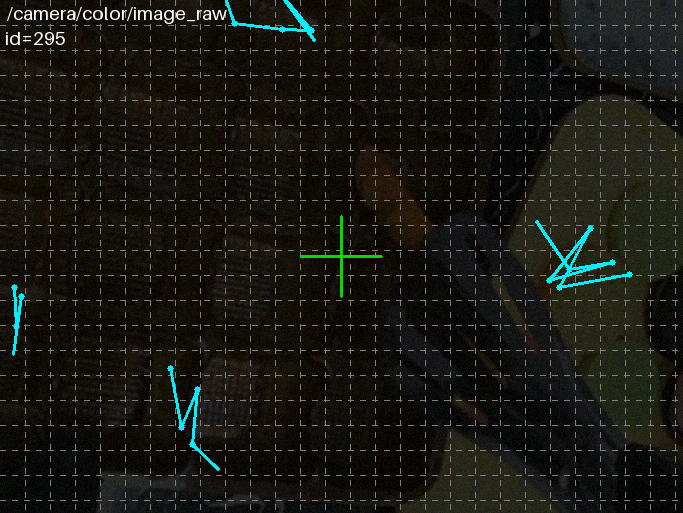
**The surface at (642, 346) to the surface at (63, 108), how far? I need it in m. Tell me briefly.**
Somewhere around 0.268 meters.

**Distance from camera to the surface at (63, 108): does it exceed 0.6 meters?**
No

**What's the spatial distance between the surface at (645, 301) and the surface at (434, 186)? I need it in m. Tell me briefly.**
Just about 0.153 meters.

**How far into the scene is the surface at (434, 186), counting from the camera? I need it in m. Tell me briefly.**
Around 0.321 meters.

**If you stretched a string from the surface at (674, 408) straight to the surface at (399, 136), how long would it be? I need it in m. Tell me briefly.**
Estimated: 0.195 meters.

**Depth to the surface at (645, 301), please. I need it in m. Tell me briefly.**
It's roughly 0.416 meters from the lens.

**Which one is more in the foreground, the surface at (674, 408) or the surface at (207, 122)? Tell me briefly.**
Closer: the surface at (207, 122)

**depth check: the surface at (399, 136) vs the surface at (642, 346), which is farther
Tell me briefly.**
My answer is the surface at (642, 346).

